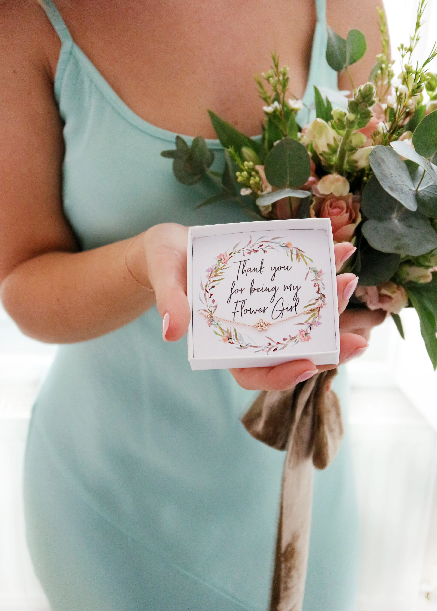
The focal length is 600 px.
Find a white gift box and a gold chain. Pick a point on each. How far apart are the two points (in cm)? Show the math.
White gift box: at (262, 294), depth ≈ 37.0 cm
Gold chain: at (261, 322), depth ≈ 36.3 cm
Difference in the image plane ≈ 1.7 cm
Depth difference = 37.0 − 36.3 = 0.7 cm
Straight-line distance = √(difference in the image plane² + depth difference²) = √(1.7² + 0.7²) = 1.8 cm
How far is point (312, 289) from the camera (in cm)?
36.7
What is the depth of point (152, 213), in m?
0.509
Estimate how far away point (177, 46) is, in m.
0.504
